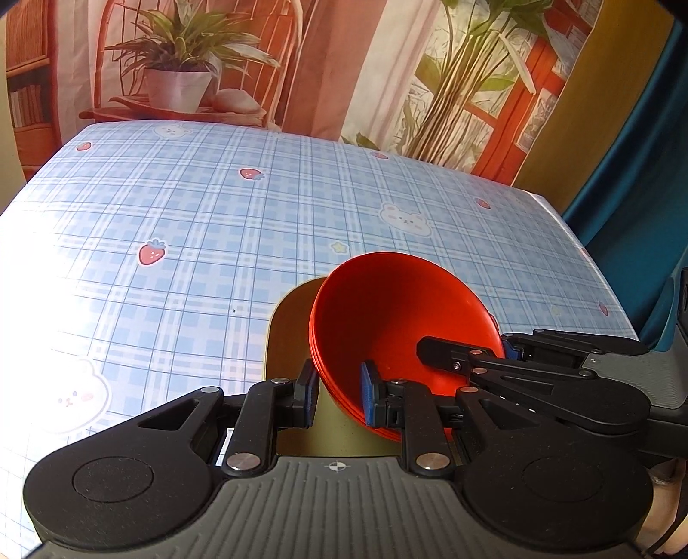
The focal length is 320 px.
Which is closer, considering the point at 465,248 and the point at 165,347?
the point at 165,347

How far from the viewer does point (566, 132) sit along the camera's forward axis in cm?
55.2

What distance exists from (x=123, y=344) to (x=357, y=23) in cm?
56.6

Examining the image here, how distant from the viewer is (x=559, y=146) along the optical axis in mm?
579

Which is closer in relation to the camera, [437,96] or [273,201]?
[273,201]

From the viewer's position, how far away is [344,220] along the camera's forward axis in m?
0.347

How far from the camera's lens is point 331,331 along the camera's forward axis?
16.9cm

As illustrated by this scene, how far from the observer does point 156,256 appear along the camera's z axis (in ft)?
0.817

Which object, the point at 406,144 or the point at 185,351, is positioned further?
the point at 406,144

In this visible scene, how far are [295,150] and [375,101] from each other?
0.225 metres

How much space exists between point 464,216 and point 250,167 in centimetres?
30.4

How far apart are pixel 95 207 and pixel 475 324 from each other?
37.0 centimetres

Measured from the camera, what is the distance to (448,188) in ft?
1.574

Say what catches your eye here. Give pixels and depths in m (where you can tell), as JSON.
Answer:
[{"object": "olive-green plate", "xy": [292, 339], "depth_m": 0.206}, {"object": "printed backdrop", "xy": [300, 64], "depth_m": 0.467}, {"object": "blue curtain", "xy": [644, 151]}, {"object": "blue plaid cloth", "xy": [258, 240], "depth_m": 0.293}]

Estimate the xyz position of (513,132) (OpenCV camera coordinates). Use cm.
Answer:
(36.9, -32.9, 54.3)

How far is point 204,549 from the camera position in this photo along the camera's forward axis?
34mm

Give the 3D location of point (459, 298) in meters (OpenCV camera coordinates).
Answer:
(0.078, 0.006, 0.196)

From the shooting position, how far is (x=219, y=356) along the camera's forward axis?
213 mm
